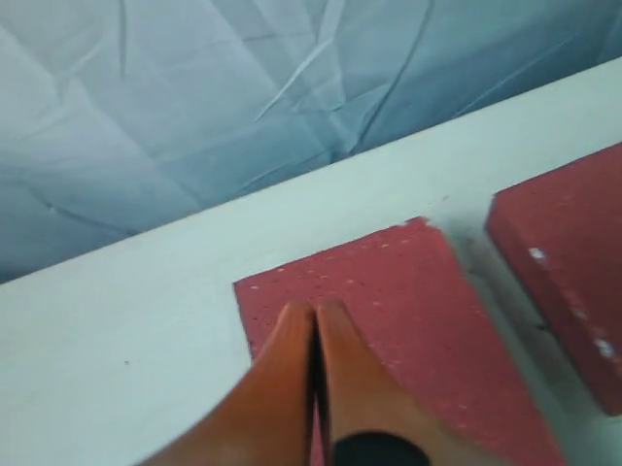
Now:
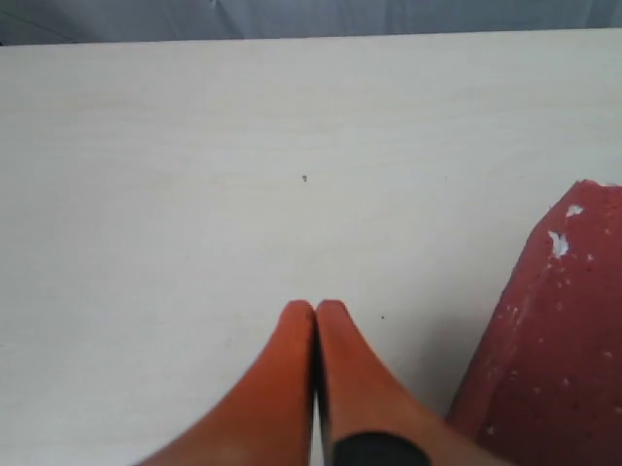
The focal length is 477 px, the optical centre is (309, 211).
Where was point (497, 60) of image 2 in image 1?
[244, 215]
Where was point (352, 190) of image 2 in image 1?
[156, 364]
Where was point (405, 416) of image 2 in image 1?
on the gripper
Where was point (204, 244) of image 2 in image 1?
[59, 446]
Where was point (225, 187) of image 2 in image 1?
[66, 394]
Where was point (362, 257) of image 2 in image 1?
[170, 417]
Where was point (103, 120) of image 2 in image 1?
out of view
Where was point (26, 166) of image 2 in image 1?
out of view
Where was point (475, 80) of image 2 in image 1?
[231, 237]
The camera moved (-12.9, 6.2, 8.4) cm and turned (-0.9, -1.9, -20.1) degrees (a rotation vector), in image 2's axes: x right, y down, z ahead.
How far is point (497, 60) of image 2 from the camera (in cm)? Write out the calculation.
Same point in image 1: (244, 215)
Lens distortion: small
Without the rotation = (244, 215) rotated by (0.9, 1.9, 20.1) degrees = (264, 188)
Disparity in x = 264 − 497 = -233 px
Pixels from centre = 264 − 309 = -45 px
Depth = (focal length × move right − pixels from centre × move ahead) ÷ disparity = (477 × (-12.9) − (-45) × 8.4) ÷ (-233) = (-6153.3 − (-378)) ÷ (-233) = -5775.3 ÷ (-233) = 24.8 cm
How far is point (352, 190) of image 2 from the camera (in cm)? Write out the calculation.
Same point in image 1: (156, 364)
Lens distortion: small
Without the rotation = (156, 364) rotated by (0.9, 1.9, 20.1) degrees = (132, 296)
Disparity in x = 132 − 352 = -220 px
Pixels from centre = 132 − 309 = -177 px
Depth = (focal length × move right − pixels from centre × move ahead) ÷ disparity = (477 × (-12.9) − (-177) × 8.4) ÷ (-220) = (-6153.3 − (-1486.8)) ÷ (-220) = -4666.5 ÷ (-220) = 21.2 cm
